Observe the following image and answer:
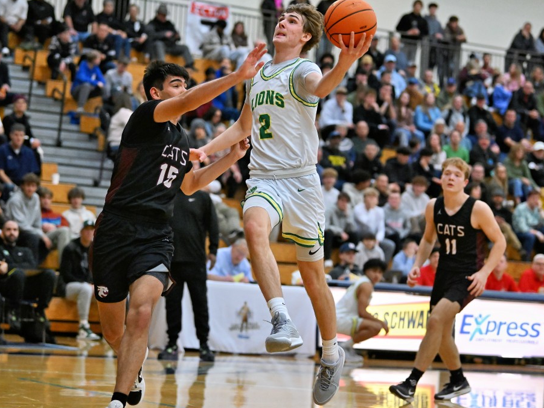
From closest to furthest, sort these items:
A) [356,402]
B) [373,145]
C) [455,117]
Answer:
[356,402] < [373,145] < [455,117]

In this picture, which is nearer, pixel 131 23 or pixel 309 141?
pixel 309 141

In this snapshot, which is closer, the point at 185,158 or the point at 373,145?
the point at 185,158

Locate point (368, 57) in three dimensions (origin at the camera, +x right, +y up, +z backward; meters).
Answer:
(2.29, 3.47, -21.53)

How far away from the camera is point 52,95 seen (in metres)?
17.8

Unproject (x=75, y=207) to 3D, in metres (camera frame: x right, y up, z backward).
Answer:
(-3.03, -0.05, -13.99)

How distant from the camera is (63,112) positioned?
17.3 metres

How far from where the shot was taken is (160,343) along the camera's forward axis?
12.4 m

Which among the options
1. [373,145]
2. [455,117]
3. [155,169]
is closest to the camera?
[155,169]

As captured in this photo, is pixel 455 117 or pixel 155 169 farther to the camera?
pixel 455 117

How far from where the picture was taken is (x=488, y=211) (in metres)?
8.08

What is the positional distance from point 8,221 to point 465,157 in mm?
10568

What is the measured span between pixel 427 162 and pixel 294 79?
42.1 ft

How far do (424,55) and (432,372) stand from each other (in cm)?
1422

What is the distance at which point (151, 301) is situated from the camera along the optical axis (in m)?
5.17

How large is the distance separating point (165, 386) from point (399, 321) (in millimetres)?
5794

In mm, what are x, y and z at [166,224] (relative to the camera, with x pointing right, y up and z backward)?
(-639, -126, -5477)

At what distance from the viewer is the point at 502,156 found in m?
21.3

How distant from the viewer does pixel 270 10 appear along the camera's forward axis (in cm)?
2243

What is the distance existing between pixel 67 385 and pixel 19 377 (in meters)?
0.55

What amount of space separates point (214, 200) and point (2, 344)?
4837mm

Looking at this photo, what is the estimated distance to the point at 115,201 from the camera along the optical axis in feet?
17.6

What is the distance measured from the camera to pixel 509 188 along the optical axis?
1936cm
